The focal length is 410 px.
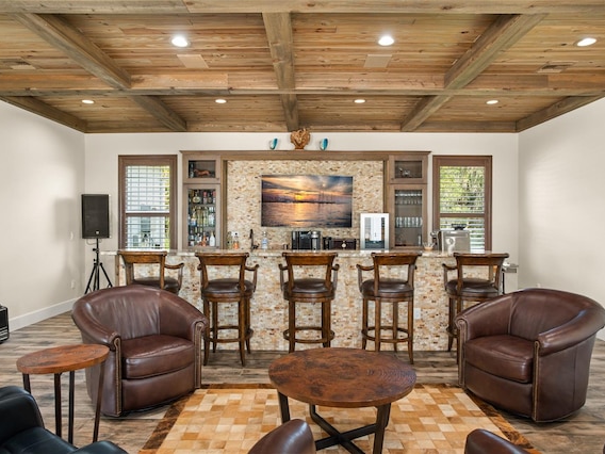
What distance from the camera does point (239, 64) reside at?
14.3 feet

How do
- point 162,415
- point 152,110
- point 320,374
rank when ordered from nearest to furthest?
1. point 320,374
2. point 162,415
3. point 152,110

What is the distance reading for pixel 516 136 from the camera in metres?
6.94

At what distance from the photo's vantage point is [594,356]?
4.25 meters

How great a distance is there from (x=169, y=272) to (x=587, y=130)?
215 inches

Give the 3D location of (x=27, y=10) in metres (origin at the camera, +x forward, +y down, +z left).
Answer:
(2.91, -1.54, 1.95)

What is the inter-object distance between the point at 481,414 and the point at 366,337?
4.32ft

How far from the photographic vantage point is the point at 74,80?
4716 millimetres

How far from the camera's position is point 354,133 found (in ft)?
22.7

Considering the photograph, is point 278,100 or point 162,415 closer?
point 162,415

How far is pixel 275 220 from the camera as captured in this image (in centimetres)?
690

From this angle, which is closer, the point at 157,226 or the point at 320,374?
the point at 320,374

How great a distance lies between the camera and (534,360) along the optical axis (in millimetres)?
2761

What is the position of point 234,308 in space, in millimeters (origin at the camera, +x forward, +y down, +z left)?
(4443, 888, 736)

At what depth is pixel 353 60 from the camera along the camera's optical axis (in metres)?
4.20

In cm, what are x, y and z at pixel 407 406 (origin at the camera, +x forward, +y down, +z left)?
(301, 133, -78)

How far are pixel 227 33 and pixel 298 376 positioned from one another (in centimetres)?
292

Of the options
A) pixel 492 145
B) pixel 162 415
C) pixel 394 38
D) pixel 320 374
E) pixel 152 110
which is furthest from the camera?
pixel 492 145

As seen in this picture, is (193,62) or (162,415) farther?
(193,62)

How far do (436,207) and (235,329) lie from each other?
13.5ft

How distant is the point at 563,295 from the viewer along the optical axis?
3.19 metres

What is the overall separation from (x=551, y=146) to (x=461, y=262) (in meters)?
3.35

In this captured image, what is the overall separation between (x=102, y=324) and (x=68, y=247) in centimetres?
417
